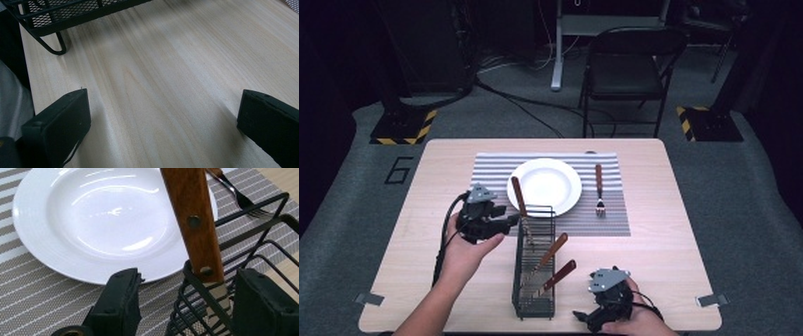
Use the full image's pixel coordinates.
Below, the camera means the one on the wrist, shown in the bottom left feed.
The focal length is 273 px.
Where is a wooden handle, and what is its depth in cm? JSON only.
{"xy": [184, 197], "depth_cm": 8.5}
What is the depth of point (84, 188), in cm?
32.0
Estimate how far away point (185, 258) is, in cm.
25.5
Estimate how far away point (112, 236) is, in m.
0.29
